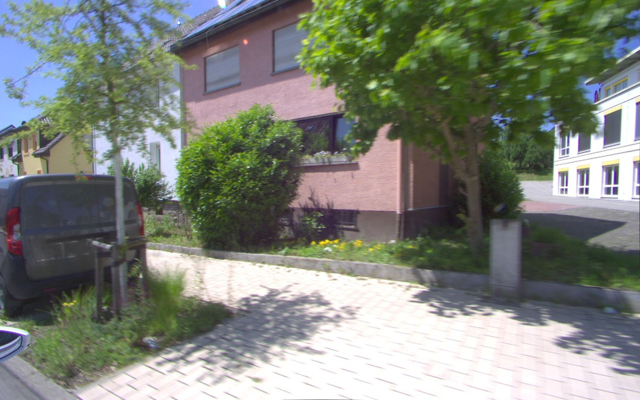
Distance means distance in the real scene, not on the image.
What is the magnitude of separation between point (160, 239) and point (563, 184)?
36497mm

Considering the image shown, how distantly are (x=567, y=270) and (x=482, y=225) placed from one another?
1.27 metres

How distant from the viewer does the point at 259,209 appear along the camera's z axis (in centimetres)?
724

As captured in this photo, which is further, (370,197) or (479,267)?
(370,197)

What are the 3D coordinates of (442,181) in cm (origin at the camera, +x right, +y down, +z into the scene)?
(357, -68, 957)

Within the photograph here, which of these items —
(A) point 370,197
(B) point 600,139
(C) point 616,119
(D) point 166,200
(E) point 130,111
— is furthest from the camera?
(C) point 616,119

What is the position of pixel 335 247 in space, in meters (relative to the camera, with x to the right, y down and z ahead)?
(0.32, 0.82, 6.70)

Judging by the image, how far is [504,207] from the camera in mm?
9335

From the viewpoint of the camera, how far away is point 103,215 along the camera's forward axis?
15.7 ft

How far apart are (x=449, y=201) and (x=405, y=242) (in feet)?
12.1

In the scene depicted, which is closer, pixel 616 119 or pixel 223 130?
pixel 223 130

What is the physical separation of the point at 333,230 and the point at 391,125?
13.8ft

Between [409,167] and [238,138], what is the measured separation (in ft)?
13.3

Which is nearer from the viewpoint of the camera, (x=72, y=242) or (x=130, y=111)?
(x=130, y=111)

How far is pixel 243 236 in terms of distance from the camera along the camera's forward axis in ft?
25.7

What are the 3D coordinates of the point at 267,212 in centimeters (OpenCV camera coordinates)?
(-118, 13, 734)

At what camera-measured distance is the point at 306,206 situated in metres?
9.57

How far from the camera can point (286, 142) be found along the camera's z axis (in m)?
7.82

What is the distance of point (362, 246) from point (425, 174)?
280cm

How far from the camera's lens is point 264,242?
26.6 ft

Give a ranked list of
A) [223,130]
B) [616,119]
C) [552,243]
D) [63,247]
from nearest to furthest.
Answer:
[63,247] → [552,243] → [223,130] → [616,119]

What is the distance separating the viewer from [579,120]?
456cm

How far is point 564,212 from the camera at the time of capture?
15.4 m
